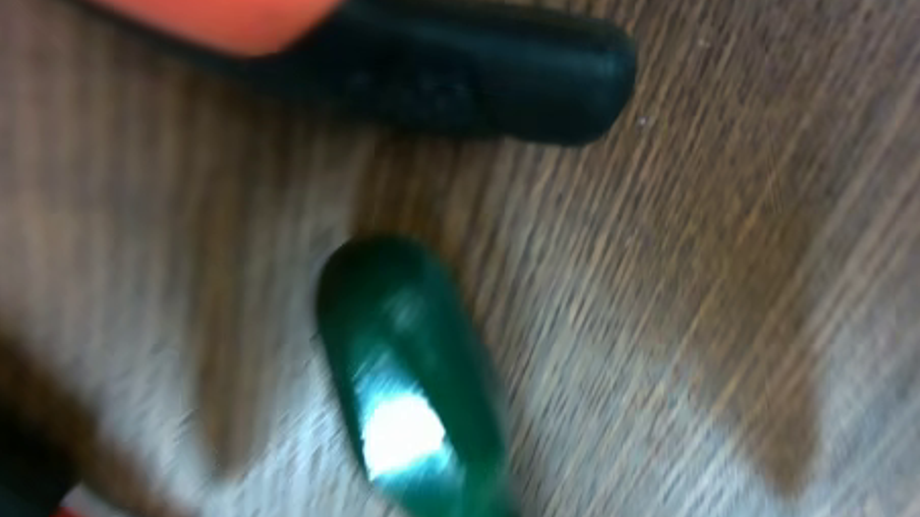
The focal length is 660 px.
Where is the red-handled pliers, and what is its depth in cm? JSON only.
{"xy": [444, 64], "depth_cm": 5.6}
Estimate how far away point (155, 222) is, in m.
0.08
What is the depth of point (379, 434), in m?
0.07
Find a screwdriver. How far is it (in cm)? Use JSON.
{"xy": [420, 401], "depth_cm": 7.3}
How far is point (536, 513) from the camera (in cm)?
10.6
